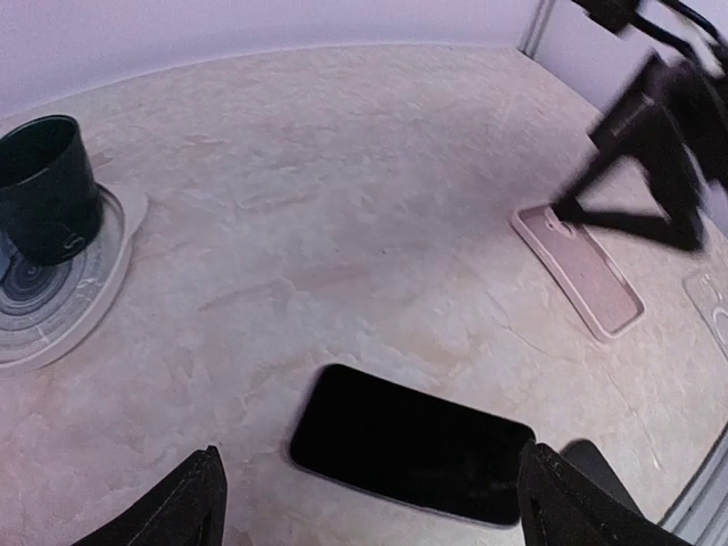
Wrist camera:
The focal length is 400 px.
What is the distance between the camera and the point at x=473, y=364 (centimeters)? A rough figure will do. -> Approx. 27 cm
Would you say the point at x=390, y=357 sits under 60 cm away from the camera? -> Yes
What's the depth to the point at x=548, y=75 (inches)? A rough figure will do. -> Approx. 26 in
